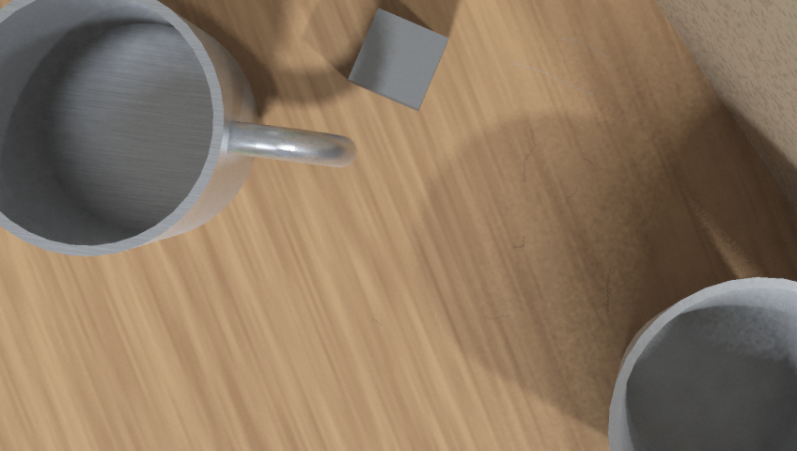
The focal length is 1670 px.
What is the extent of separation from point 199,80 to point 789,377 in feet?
0.75

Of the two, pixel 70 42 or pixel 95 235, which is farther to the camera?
pixel 70 42

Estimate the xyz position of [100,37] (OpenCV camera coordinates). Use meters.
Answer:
(-0.103, -0.065, 0.579)

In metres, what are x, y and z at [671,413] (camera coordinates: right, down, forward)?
(0.095, 0.066, 0.583)

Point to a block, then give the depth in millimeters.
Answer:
(398, 59), 557 millimeters

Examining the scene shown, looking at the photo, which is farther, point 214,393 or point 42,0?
point 214,393

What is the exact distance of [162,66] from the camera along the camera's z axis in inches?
22.81

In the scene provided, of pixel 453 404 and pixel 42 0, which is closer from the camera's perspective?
pixel 42 0

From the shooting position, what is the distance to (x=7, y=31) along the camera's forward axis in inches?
19.08

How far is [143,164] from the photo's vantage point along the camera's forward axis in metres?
0.58

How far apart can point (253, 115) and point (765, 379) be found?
20.0 centimetres

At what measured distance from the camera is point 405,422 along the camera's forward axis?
0.59m

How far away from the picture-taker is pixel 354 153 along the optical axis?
1.697ft

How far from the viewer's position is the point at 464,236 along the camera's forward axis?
0.58 m

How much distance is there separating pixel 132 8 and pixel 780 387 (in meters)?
0.26

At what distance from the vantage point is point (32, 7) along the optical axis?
47.9 cm

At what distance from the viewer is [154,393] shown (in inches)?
23.13

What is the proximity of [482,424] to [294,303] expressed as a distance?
0.08 meters
